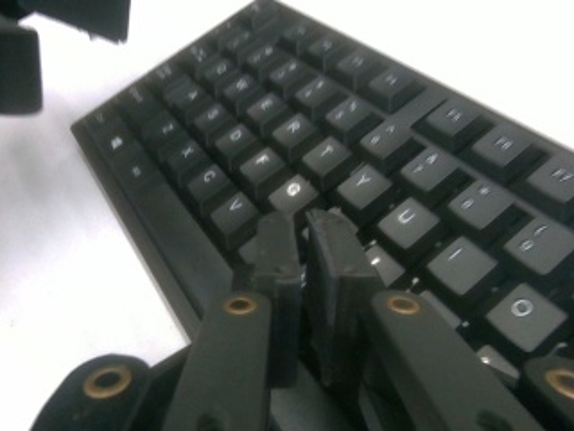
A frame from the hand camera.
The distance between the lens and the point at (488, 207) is 0.116 metres.
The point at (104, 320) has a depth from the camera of 0.144 metres.
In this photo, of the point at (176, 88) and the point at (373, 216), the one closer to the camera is the point at (373, 216).
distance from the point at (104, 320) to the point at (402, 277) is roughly 0.109 metres
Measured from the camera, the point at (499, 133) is 0.129 metres away.
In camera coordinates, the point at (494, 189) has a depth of 0.119 metres.
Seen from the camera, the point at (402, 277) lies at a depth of 0.111 metres.
